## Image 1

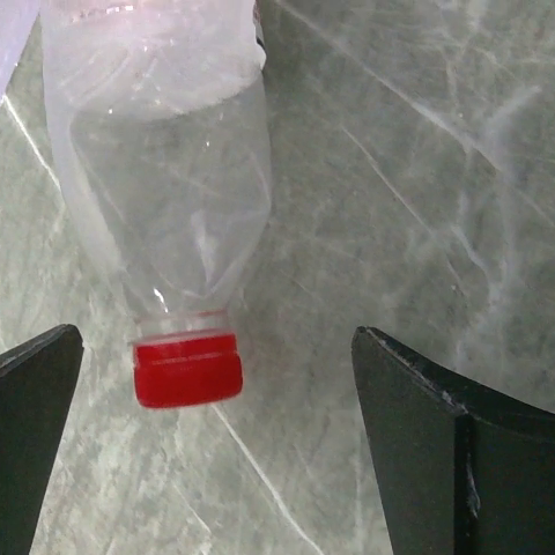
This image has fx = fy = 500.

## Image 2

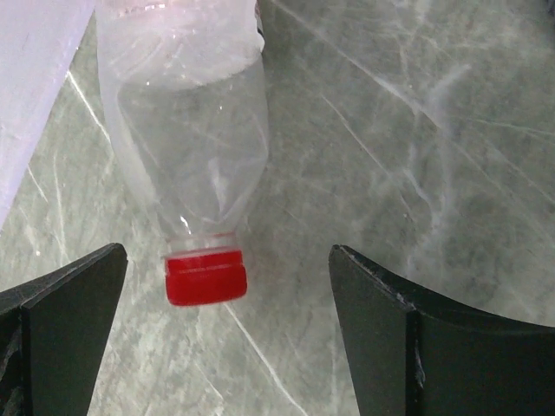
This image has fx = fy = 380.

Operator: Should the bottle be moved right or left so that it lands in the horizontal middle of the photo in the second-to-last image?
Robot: Right
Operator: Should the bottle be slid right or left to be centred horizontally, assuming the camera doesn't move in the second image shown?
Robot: Right
